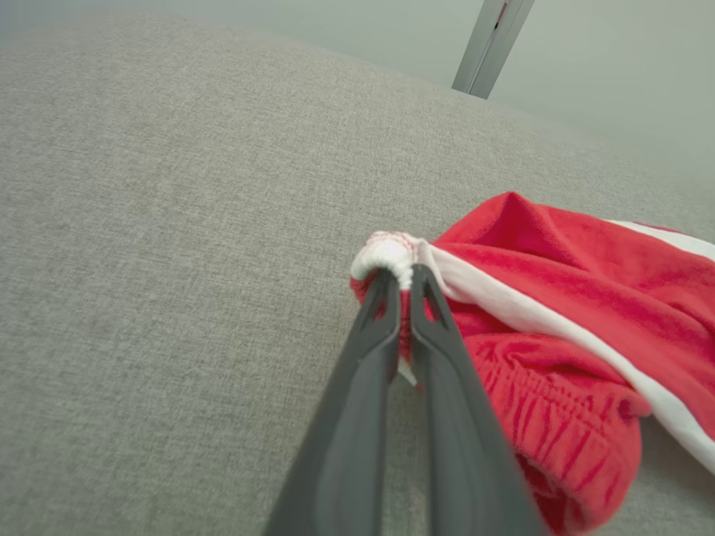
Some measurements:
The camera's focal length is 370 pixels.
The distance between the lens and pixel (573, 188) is 10.0 in.
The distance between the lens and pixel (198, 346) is 5.4 in.
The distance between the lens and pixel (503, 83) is 24.4 in.
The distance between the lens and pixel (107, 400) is 4.8 in.
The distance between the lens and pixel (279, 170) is 7.9 in.
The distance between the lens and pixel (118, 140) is 7.7 in.
